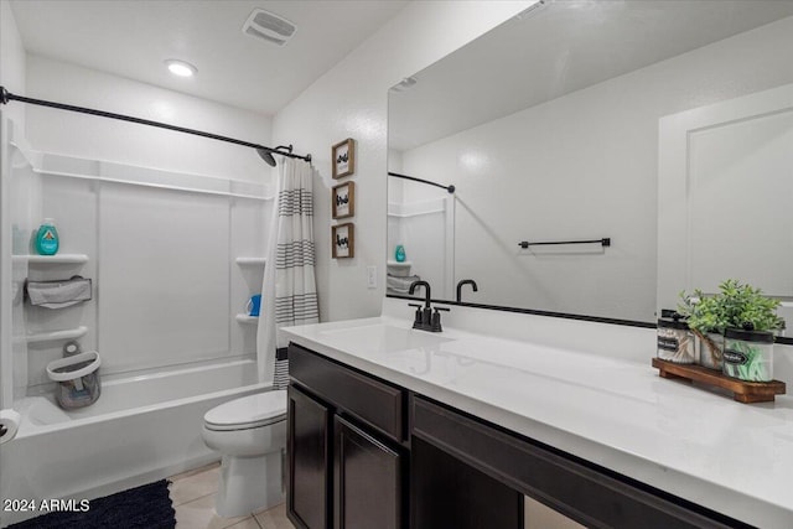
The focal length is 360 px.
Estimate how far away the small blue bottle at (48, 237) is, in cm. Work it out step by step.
Endpoints: (46, 218), (46, 256)
Actual size ≈ 23.3 cm
Size in pixels = 256 - 218 = 38 px
Distance = focal length * actual size / size in pixels = 360 * 23.3 / 38 = 220.7 cm
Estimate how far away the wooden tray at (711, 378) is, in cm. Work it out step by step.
Endpoints: (652, 366), (786, 392)
Actual size ≈ 27.9 cm
Size in pixels = sqrt((786 - 652)^2 + (392 - 366)^2) = 136 px
Distance = focal length * actual size / size in pixels = 360 * 27.9 / 136 = 73.9 cm
